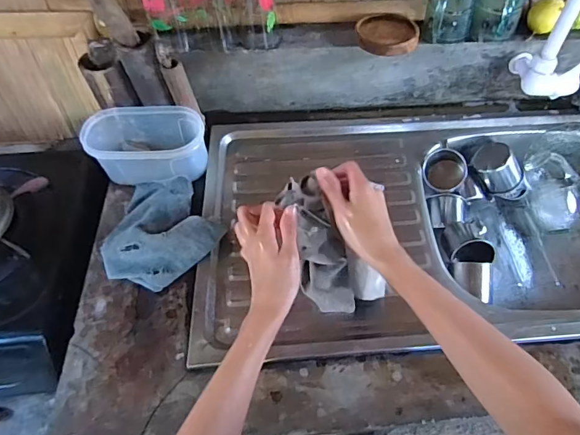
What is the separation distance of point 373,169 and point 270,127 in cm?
20.1

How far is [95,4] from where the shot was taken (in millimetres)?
558

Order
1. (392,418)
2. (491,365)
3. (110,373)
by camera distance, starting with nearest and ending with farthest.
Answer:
(491,365)
(392,418)
(110,373)

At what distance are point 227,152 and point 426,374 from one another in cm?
45.0

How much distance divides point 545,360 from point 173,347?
461 millimetres

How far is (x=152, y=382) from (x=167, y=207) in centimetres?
23.5

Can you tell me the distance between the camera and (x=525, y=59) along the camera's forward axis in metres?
0.671

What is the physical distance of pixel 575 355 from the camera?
0.507 metres

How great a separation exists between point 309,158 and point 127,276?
327 mm

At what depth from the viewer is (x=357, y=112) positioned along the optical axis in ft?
2.546

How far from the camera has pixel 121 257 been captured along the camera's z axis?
1.973 feet

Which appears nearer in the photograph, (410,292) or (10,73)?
(410,292)

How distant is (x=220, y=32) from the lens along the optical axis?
68.4 cm

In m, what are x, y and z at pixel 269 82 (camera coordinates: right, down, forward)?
(-0.032, -0.226, 0.732)

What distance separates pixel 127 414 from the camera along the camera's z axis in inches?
20.17

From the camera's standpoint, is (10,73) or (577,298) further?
(10,73)

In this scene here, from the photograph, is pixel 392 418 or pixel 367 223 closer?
pixel 367 223

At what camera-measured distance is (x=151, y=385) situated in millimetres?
534

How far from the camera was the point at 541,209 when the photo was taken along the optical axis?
69.2 cm

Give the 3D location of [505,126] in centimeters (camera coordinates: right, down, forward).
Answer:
(37.5, -15.9, 71.7)

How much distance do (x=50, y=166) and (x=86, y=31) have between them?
221 mm

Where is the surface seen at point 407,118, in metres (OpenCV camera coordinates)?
(0.206, -0.172, 0.736)

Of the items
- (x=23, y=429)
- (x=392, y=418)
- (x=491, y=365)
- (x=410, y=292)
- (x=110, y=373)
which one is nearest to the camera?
(x=491, y=365)
